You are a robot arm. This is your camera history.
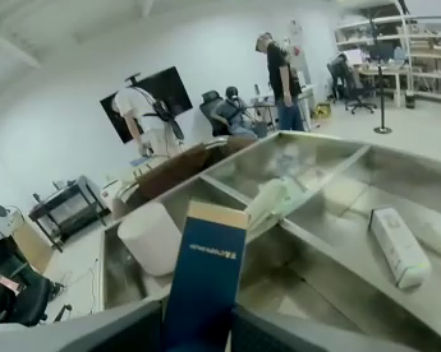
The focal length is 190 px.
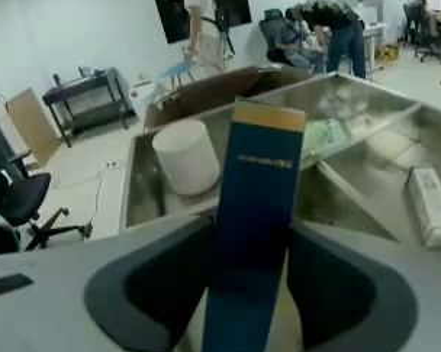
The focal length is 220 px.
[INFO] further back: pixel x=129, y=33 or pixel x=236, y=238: Pixel x=129, y=33.
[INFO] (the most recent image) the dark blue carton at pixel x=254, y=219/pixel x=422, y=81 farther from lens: Pixel x=422, y=81.
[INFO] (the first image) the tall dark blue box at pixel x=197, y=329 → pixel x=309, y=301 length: 16.1 cm.
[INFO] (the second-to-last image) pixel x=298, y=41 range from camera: 344.0 cm.
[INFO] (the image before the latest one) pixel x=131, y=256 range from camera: 34.2 cm.
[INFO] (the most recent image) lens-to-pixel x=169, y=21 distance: 236.7 cm.
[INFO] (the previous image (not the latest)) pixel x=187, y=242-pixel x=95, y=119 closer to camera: Pixel x=187, y=242.
